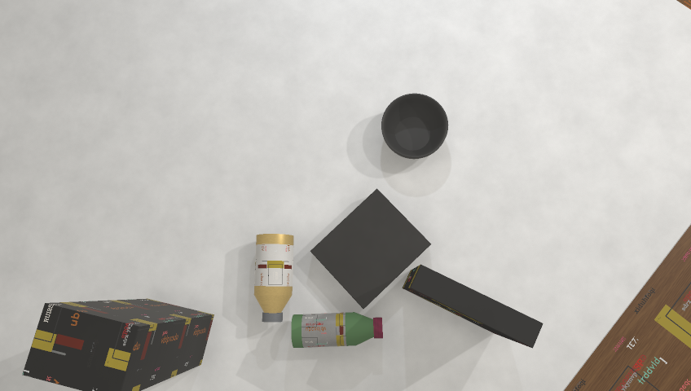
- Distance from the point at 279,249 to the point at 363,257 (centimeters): 12.4
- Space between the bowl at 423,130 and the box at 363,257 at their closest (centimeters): 6.1
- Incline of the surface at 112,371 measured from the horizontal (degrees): 0
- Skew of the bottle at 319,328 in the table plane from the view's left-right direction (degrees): 2
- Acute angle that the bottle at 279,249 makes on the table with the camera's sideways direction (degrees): 90
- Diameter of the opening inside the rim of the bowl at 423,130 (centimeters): 9.8
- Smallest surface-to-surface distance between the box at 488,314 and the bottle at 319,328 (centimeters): 5.3
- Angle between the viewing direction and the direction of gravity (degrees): 11
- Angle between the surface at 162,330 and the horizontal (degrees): 90
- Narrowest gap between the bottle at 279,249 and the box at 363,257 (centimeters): 2.6
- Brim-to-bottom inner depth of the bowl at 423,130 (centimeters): 4.4
